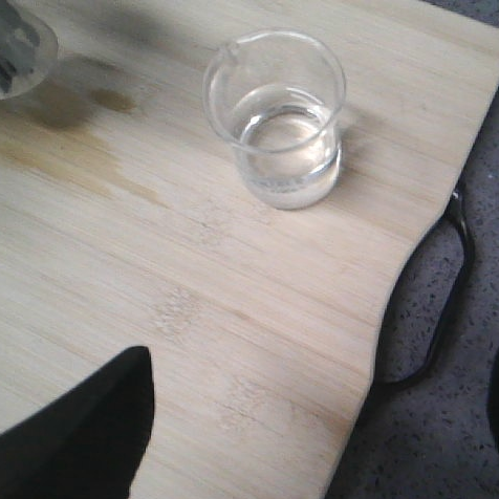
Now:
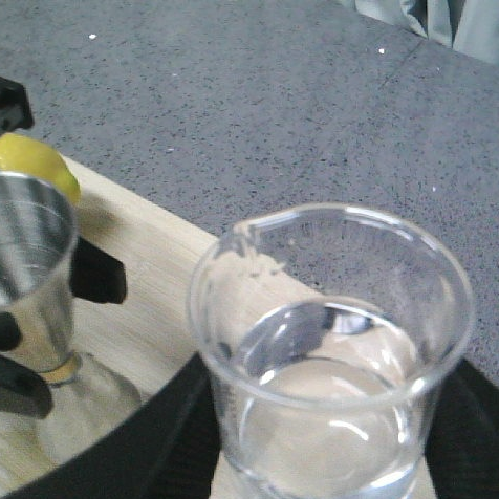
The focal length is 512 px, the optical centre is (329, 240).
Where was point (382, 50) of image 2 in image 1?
out of view
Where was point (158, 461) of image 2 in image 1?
on the gripper
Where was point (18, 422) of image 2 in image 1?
out of view
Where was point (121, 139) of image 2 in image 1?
out of view
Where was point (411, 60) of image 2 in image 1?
out of view
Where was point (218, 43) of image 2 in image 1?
out of view
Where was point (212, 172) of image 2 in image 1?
out of view
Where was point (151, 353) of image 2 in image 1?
[74, 17]
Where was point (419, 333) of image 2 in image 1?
moved
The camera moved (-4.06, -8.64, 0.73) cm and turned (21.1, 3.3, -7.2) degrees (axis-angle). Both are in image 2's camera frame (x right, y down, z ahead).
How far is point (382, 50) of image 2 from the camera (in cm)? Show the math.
Same point in image 1: out of view, so can't triangulate
Depth ~ 49.6 cm
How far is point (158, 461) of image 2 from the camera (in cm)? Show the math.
Same point in image 1: it moves with the camera, so can't triangulate
Depth ~ 7.0 cm
